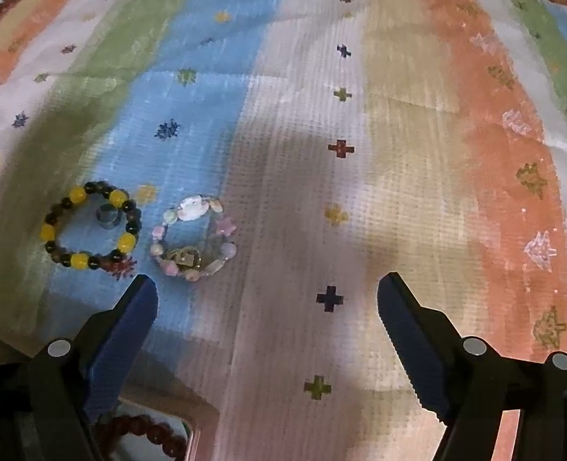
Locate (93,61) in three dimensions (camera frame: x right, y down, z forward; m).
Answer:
(-0.208, -0.180, 0.287)

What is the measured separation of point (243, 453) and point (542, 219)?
0.968 feet

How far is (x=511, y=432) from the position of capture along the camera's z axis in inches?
6.58

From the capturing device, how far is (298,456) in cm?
16.6

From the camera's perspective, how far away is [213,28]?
0.997 feet

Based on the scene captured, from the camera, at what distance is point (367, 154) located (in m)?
0.246

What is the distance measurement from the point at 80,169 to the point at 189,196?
104 millimetres

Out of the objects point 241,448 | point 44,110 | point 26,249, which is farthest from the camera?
point 44,110

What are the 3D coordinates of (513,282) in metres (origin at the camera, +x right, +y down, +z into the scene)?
(0.178, 0.045, 0.213)

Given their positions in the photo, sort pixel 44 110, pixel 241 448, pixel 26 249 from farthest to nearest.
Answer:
pixel 44 110
pixel 26 249
pixel 241 448

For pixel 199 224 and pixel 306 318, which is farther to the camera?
pixel 199 224

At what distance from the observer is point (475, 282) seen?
0.212 m

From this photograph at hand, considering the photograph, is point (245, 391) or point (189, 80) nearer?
point (245, 391)

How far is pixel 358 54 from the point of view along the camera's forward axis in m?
0.286

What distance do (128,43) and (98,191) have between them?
18.8 centimetres

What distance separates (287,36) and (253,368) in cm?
29.5

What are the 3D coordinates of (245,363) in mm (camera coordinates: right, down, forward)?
(-23, 81, 193)

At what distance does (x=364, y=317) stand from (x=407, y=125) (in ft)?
0.527

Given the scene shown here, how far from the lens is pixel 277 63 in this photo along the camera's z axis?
27.9 centimetres

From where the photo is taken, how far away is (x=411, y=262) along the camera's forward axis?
0.714ft

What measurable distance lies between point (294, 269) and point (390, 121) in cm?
14.8

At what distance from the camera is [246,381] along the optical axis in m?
0.188

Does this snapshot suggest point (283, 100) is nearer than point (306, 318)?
No
